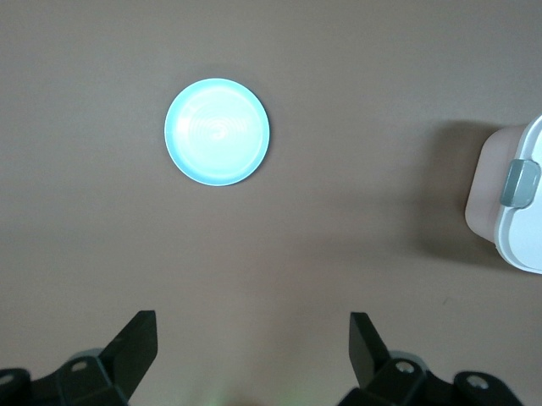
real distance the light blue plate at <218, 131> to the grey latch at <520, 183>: 18.4 inches
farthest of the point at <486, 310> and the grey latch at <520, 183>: the point at <486, 310>
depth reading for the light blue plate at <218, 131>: 23.0 inches
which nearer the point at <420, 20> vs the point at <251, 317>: the point at <420, 20>
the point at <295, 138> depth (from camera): 23.2 inches
